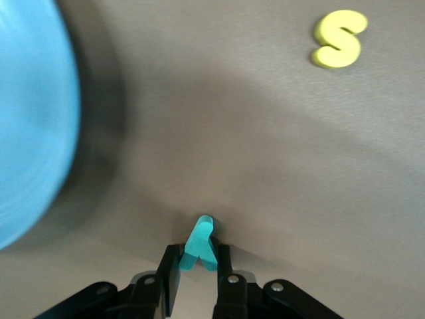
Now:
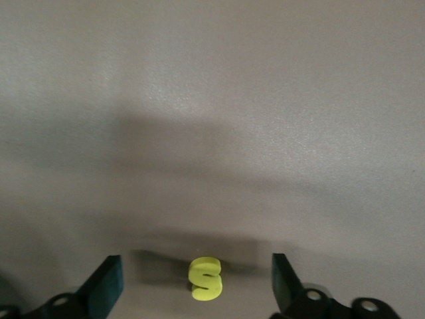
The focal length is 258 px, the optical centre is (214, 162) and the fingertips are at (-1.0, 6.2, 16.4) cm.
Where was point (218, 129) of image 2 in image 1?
out of view
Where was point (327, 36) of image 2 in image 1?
out of view
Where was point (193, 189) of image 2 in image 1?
out of view
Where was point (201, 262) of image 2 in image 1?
[342, 13]
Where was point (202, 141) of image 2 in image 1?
out of view
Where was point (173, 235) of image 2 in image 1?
out of view
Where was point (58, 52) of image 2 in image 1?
out of view
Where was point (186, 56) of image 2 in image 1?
out of view
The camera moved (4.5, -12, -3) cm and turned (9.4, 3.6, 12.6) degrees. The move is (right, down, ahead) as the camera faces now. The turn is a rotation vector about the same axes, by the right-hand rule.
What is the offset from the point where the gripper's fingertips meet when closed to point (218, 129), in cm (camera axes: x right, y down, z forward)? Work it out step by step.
Same point in image 1: out of view, so can't triangulate
Estimated depth ≈ 15.6 cm
Right of the camera = (x - centre x) × depth / focal length = (218 - 214) × 15.6 / 258 = 0.2 cm
Down from the camera = (y - centre y) × depth / focal length = (129 - 162) × 15.6 / 258 = -2.0 cm
From the fingertips = (right, down, depth) - fingertips = (0.2, -2.0, 15.6) - (-1.0, 6.2, 16.4) = (1.2, -8.2, -0.8) cm
Between the fingers? no
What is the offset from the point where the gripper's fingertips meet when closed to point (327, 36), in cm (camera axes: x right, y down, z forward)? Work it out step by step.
Same point in image 1: out of view, so can't triangulate
Estimated depth ≈ 15.2 cm
Right of the camera = (x - centre x) × depth / focal length = (327 - 214) × 15.2 / 258 = 6.7 cm
Down from the camera = (y - centre y) × depth / focal length = (36 - 162) × 15.2 / 258 = -7.4 cm
From the fingertips = (right, down, depth) - fingertips = (6.7, -7.4, 15.2) - (-1.0, 6.2, 16.4) = (7.7, -13.6, -1.2) cm
Between the fingers? no
